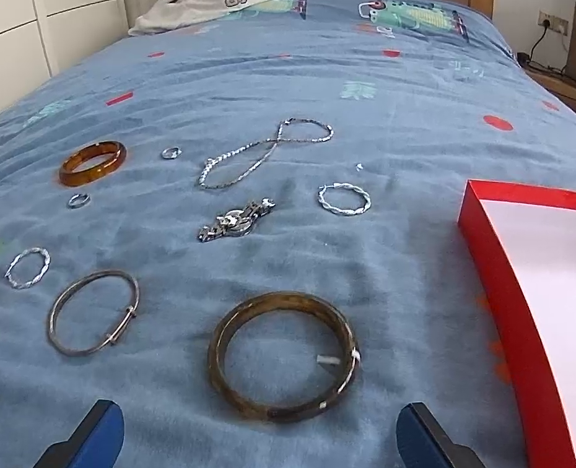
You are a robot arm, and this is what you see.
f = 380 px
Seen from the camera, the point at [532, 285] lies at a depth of 0.222 meters.
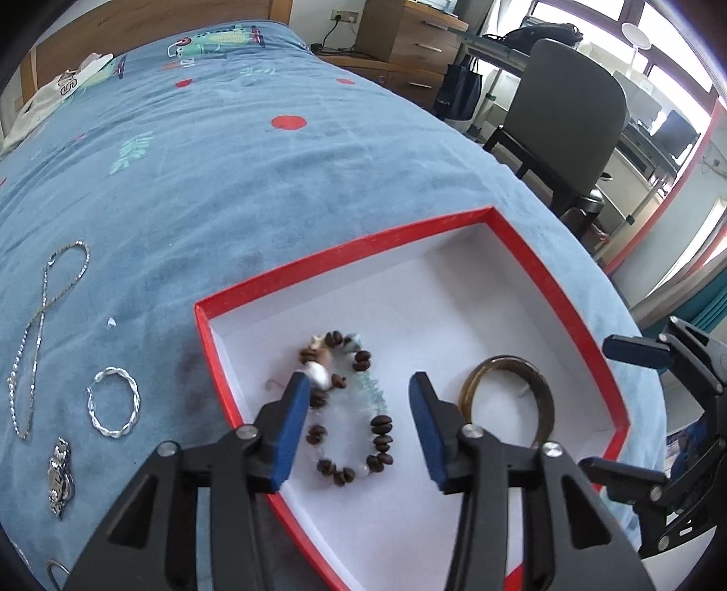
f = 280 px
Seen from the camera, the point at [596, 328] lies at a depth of 0.196 meters.
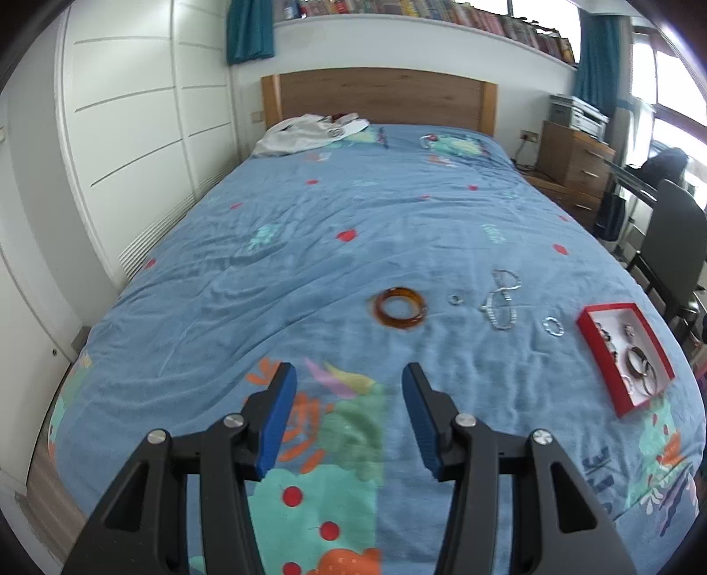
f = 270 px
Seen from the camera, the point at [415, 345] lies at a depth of 0.346 meters.
